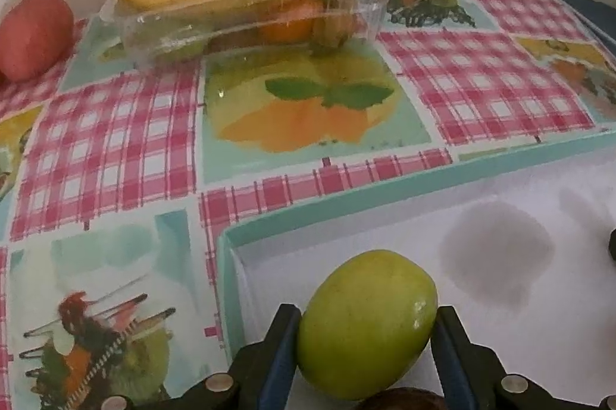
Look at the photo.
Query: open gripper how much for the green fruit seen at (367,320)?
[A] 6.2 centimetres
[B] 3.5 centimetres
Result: B
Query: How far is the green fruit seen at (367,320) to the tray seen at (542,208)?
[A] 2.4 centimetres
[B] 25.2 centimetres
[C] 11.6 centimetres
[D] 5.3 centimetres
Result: C
